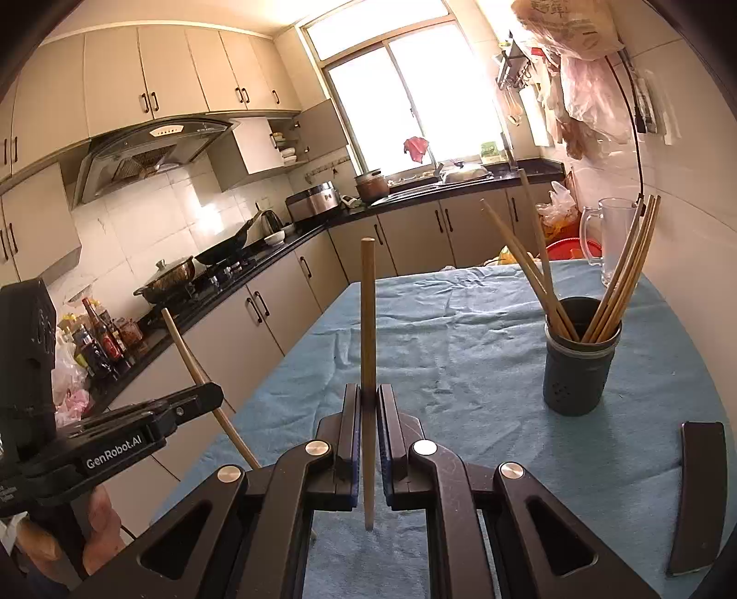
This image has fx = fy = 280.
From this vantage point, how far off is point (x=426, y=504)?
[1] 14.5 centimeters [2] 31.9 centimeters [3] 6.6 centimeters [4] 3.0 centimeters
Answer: [3] 6.6 centimeters
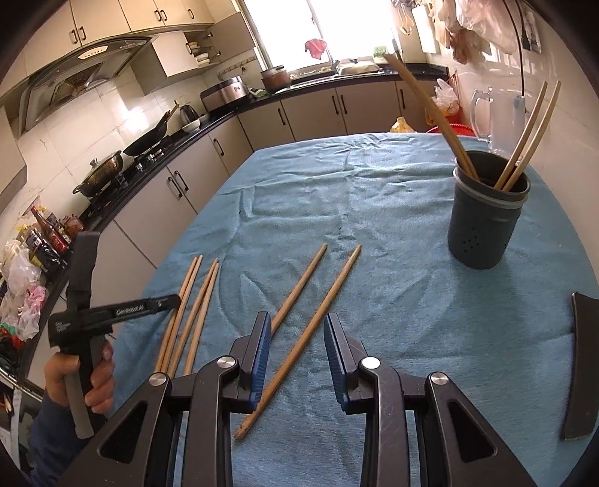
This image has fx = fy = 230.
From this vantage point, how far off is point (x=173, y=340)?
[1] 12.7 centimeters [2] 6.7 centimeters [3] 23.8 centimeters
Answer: [3] 23.8 centimeters
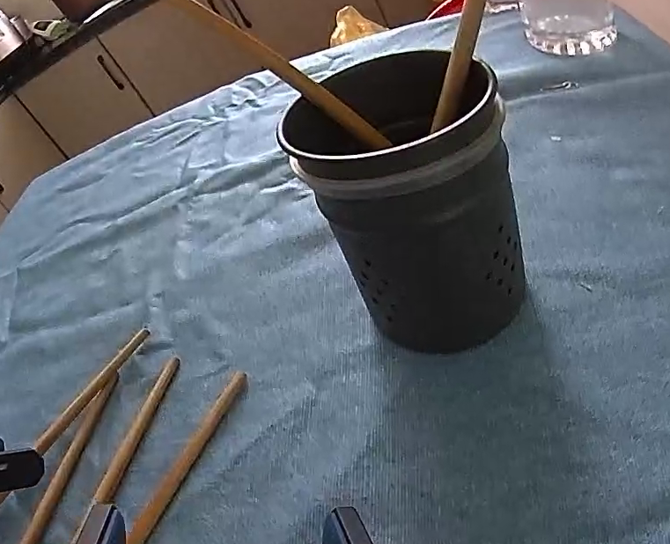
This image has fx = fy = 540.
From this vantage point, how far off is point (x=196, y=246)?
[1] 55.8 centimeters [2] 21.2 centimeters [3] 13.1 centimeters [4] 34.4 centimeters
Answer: [4] 34.4 centimeters
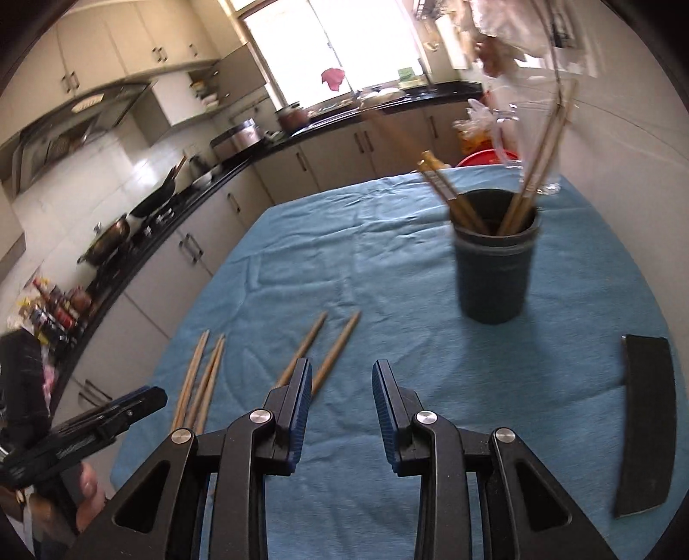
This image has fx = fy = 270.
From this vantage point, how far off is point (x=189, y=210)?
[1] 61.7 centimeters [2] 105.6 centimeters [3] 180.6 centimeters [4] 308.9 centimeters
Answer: [2] 105.6 centimeters
